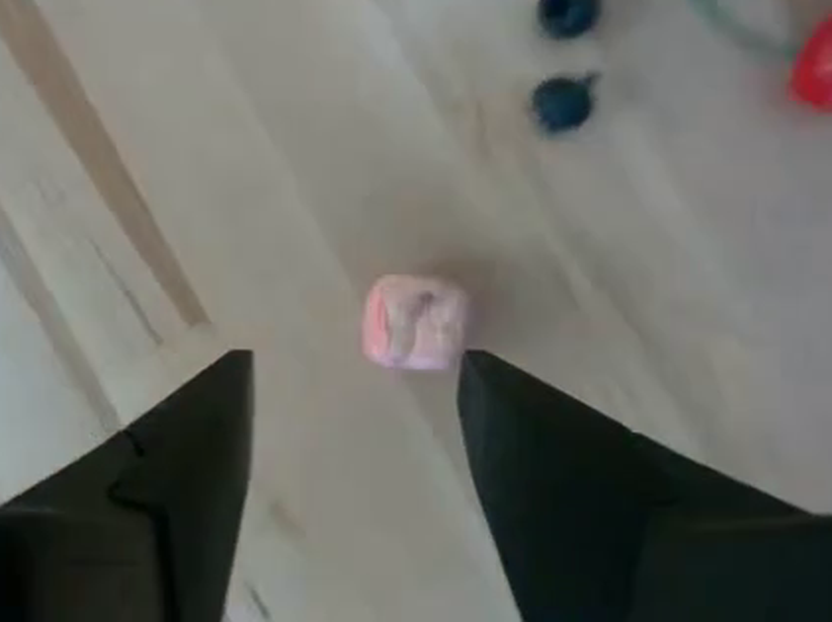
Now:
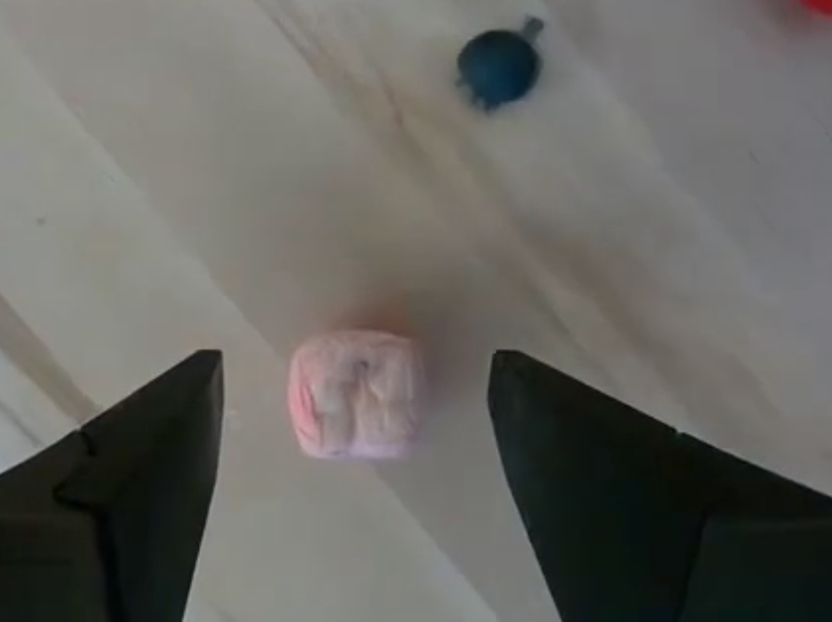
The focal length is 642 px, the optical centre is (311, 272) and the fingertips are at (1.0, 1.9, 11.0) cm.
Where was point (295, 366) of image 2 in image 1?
[376, 291]
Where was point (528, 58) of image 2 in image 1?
[586, 100]
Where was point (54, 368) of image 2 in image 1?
[182, 281]
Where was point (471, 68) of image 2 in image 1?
[542, 101]
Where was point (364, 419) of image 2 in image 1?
[422, 338]
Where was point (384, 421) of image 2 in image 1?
[437, 341]
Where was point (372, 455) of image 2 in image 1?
[422, 366]
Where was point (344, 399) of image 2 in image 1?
[410, 320]
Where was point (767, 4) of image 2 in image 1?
[766, 92]
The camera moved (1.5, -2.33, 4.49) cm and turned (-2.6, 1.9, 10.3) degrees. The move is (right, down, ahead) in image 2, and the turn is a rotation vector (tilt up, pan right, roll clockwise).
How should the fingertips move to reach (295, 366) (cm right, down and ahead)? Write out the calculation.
Same point in image 1: (376, 291)
Lens distortion: small
With the camera's turn undone = (376, 291) rotated by (2.6, -1.9, -10.3) degrees = (354, 252)
Parallax in y = 252 - 366 = -114 px
Pixels from centre = 252 - 272 = -20 px
Depth = (focal length * move down - pixels from centre * move ahead) / parallax = (642 * (-2.33) - (-20) * 4.49) / (-114) = (-1495.86 - (-89.8)) / (-114) = -1406.06 / (-114) = 12.3 cm
Right of the camera = (x - centre x) * depth / focal length = (295 - 311) * 12.3 / 642 = -0.3 cm
Down from the camera = (y - centre y) * depth / focal length = (366 - 272) * 12.3 / 642 = 1.8 cm
From the fingertips = (right, down, depth) - fingertips = (-0.3, 1.8, 12.3) - (1.0, 1.9, 11.0) = (-1.3, -0.1, 1.3) cm
If I closed now, would that point be between the fingertips? maybe
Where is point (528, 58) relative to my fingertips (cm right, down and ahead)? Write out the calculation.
Same point in image 1: (586, 100)
Lens distortion: small
With the camera's turn undone = (586, 100) rotated by (2.6, -1.9, -10.3) degrees = (527, 26)
Parallax in y = 26 - 58 = -32 px
Pixels from centre = 26 - 272 = -246 px
Depth = (focal length * move down - pixels from centre * move ahead) / parallax = (642 * (-2.33) - (-246) * 4.49) / (-32) = (-1495.86 - (-1104.54)) / (-32) = -391.32 / (-32) = 12.2 cm
Right of the camera = (x - centre x) * depth / focal length = (528 - 311) * 12.2 / 642 = 4.1 cm
Down from the camera = (y - centre y) * depth / focal length = (58 - 272) * 12.2 / 642 = -4.1 cm
From the fingertips = (right, down, depth) - fingertips = (4.1, -4.1, 12.2) - (1.0, 1.9, 11.0) = (3.1, -6.0, 1.2) cm
If I closed now, would that point be between the fingertips? no
